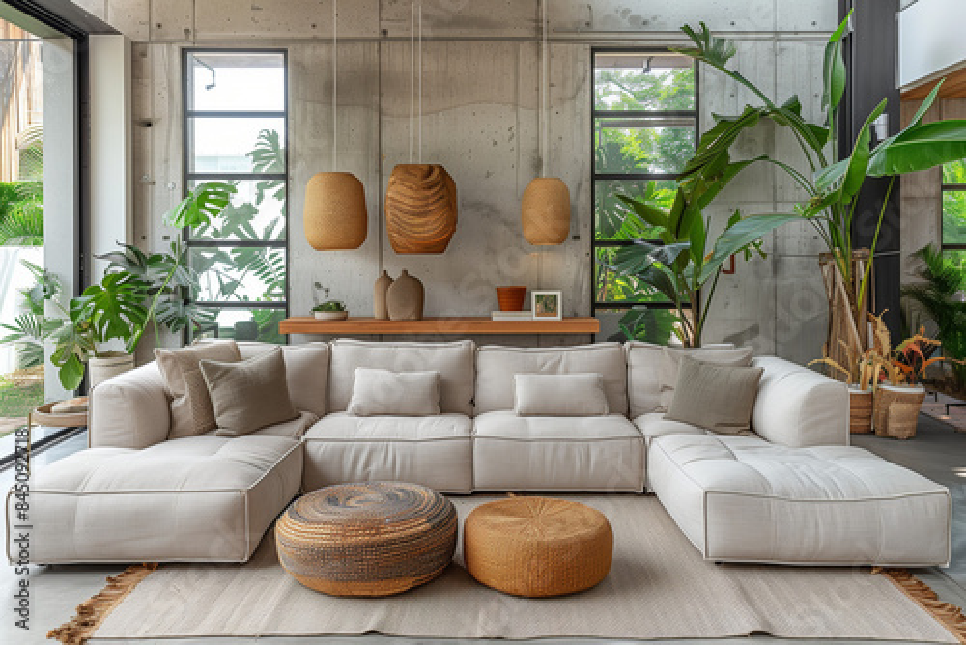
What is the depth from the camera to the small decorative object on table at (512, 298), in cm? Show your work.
Opposite edges: (496, 295), (526, 295)
Real size across the line of sight ≈ 22.4 cm
Size in the image = 526 - 496 = 30 px
Focal length ≈ 750 px
Depth = focal length * real size / size in the image = 750 * 22.4 / 30 = 560.0 cm
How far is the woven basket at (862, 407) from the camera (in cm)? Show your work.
Opposite edges: (860, 388), (861, 434)
Real size across the line of sight ≈ 32.5 cm
Size in the image = sqrt((861 - 860)^2 + (434 - 388)^2) = 46 px
Depth = focal length * real size / size in the image = 750 * 32.5 / 46 = 529.9 cm
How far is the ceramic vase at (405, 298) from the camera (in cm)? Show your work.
Opposite edges: (405, 269), (405, 320)
Real size across the line of sight ≈ 36.7 cm
Size in the image = 320 - 269 = 51 px
Depth = focal length * real size / size in the image = 750 * 36.7 / 51 = 539.7 cm
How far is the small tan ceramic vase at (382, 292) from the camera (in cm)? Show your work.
Opposite edges: (384, 270), (379, 319)
Real size across the line of sight ≈ 36.2 cm
Size in the image = sqrt((384 - 379)^2 + (319 - 270)^2) = 49 px
Depth = focal length * real size / size in the image = 750 * 36.2 / 49 = 554.1 cm
